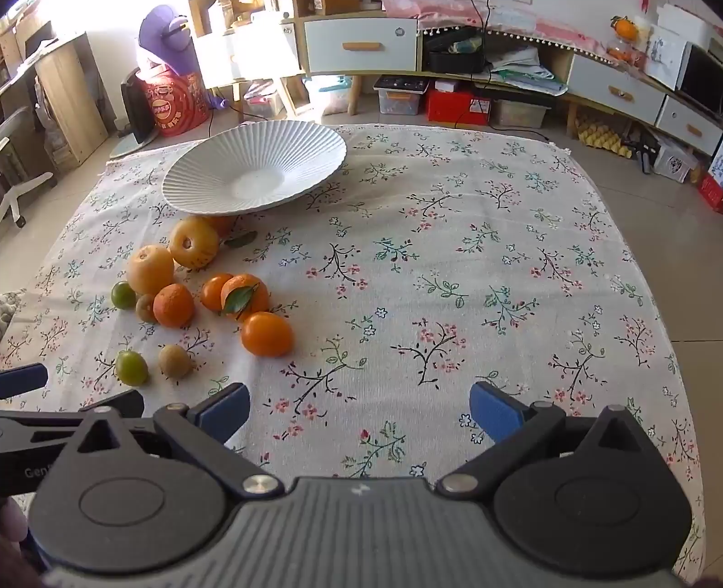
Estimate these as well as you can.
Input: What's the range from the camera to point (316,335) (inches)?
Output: 10.0
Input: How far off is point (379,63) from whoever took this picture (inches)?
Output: 37.2
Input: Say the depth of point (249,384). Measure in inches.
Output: 9.1
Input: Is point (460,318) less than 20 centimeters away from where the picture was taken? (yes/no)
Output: no
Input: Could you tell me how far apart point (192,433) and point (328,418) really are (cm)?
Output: 15.8
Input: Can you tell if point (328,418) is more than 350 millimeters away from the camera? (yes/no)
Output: no
